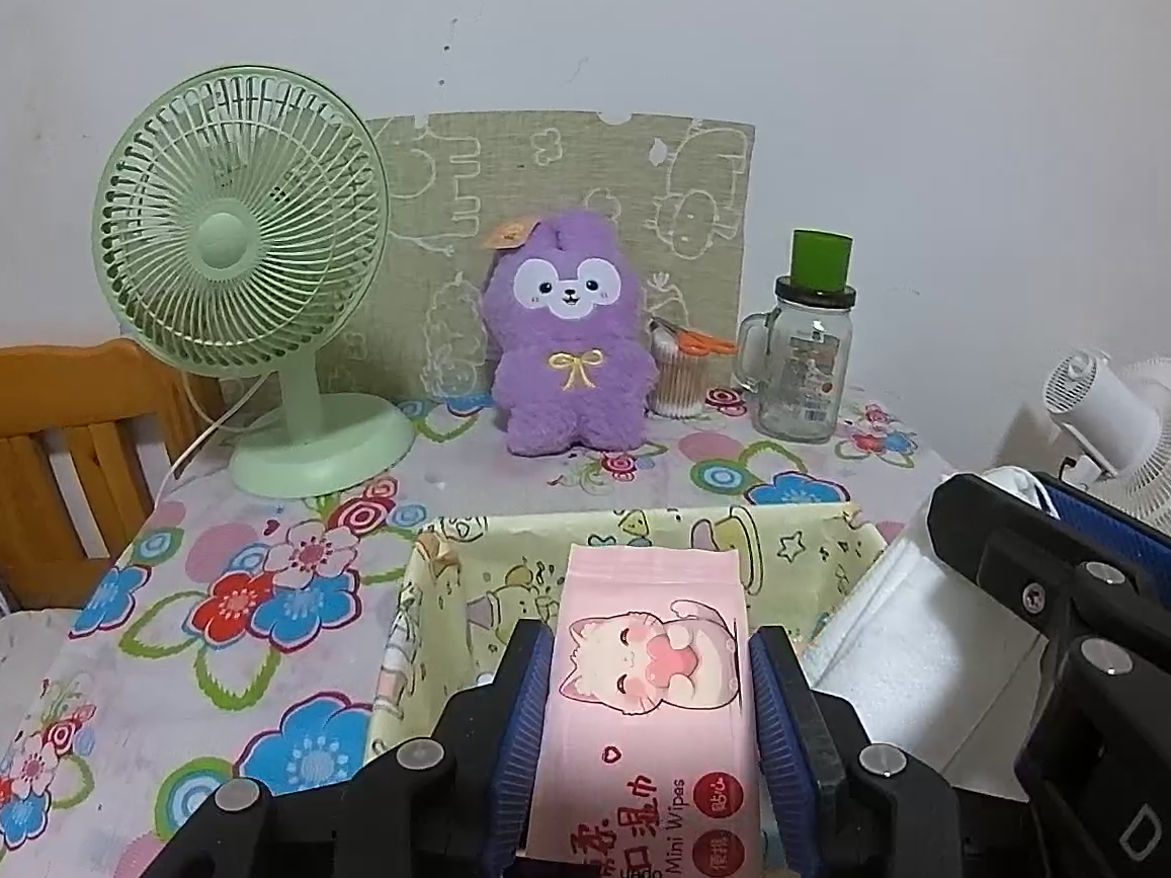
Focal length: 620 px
| front-most of the green fan at 242,202, the purple plush at 563,302 | the green fan |
| the purple plush at 563,302 physical width | 12cm |
| depth to the white fan at 1153,430 | 59cm |
